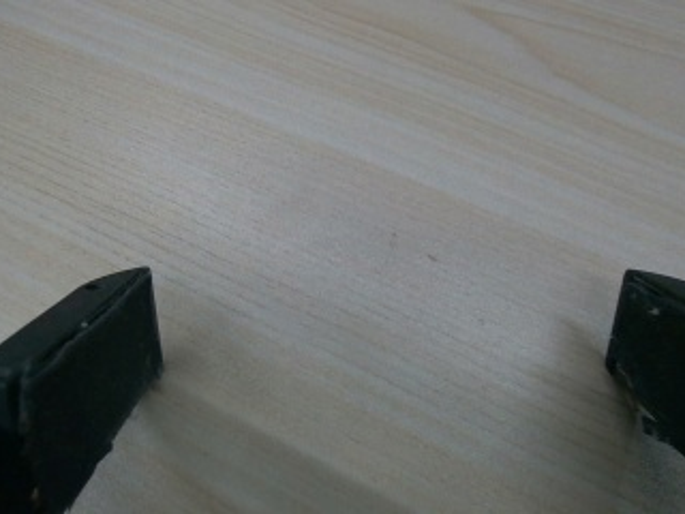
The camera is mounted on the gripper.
1. What distance separates point (x=392, y=48) from the camera? Use a full sentence.
Looking through the camera, point (x=392, y=48) is about 14.4 centimetres away.
2. need distance point (x=594, y=217) to point (x=392, y=48)
Use a full sentence.
Point (x=594, y=217) and point (x=392, y=48) are 7.7 centimetres apart.
3. Tell me how far into the scene point (x=656, y=129) sits, measured from the camera. Use a full sentence.
The picture puts point (x=656, y=129) at a depth of 13.0 centimetres.
4. Depth to point (x=270, y=33), please. Use a full sentence.
Point (x=270, y=33) is at a depth of 14.6 centimetres.
5. Please tell me the depth of point (x=384, y=431) as seen from the camera. Use a full sentence.
The z-distance from the camera to point (x=384, y=431) is 9.5 centimetres.
6. Tell me how much more distant point (x=594, y=217) is than point (x=647, y=373). Use a full sentence.
The distance from the camera to point (x=594, y=217) exceeds that to point (x=647, y=373) by 4.0 centimetres.
7. Report the depth value at point (x=604, y=84). Use a full sentence.
From the viewpoint of this photo, point (x=604, y=84) is 13.7 centimetres away.
8. Distance, point (x=647, y=373) to point (x=270, y=33)? Use a full sentence.
Between point (x=647, y=373) and point (x=270, y=33), the distance is 13.5 centimetres.
